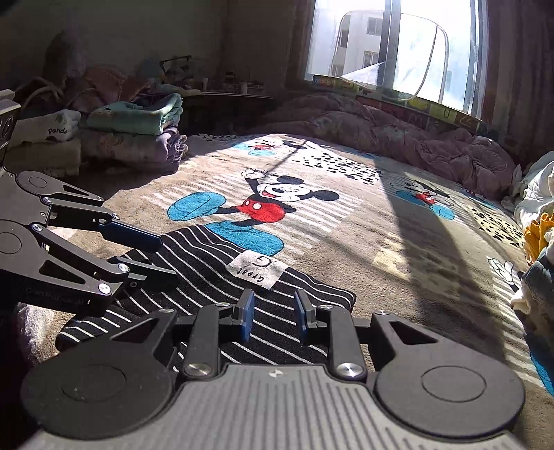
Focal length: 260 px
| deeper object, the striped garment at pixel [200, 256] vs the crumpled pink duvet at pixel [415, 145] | The crumpled pink duvet. |
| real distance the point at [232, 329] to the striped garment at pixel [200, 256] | 0.155 metres. |
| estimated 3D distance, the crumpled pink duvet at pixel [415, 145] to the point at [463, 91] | 0.720 metres. |
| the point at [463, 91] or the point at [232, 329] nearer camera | The point at [232, 329]. |
